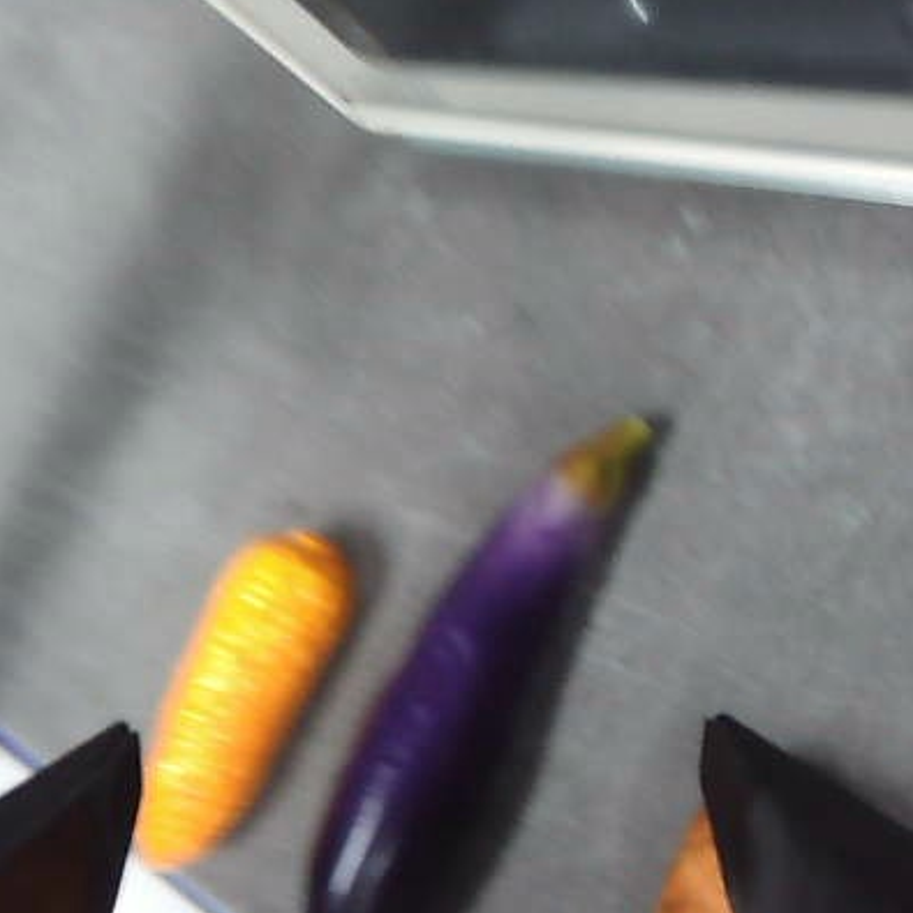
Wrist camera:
A gripper heading camera-left to come level with the corn cob halts here. Which error is this, overshot or stopped short?
(A) stopped short
(B) overshot

A

If the camera image is displayed rotated a half-turn, which side, right or left, would the eggplant be on relative to the corn cob?
(A) left
(B) right

A

